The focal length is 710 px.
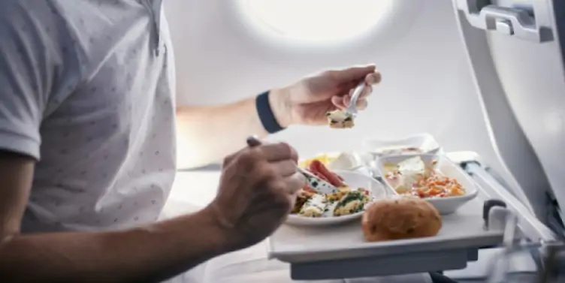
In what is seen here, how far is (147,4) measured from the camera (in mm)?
1087

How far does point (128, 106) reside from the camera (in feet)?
3.24

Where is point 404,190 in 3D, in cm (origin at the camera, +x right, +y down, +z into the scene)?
(20, 8, 117)

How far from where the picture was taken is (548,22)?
761 millimetres

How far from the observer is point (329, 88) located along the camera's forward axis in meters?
1.40

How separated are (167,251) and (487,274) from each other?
483mm

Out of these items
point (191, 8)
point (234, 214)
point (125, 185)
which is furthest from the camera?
point (191, 8)

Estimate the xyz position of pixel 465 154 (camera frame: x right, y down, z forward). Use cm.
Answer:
(41, 3, 159)

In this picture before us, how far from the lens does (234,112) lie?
5.06 feet

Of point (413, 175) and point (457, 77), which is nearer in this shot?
point (413, 175)

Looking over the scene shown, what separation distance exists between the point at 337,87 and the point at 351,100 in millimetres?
70

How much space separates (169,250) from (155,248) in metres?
0.02

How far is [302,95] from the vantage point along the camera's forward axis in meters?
1.43

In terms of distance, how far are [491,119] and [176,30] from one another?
75cm

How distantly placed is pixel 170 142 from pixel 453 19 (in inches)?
32.0

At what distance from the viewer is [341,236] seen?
99 centimetres

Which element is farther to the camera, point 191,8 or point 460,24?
point 191,8

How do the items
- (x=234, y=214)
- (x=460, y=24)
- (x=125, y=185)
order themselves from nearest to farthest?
(x=234, y=214), (x=125, y=185), (x=460, y=24)

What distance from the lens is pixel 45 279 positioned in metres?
0.82

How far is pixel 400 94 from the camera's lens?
171 centimetres

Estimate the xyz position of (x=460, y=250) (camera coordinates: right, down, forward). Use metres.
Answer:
(0.24, 0.14, 0.94)

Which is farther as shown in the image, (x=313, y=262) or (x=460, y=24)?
(x=460, y=24)

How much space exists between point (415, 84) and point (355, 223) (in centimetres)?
74
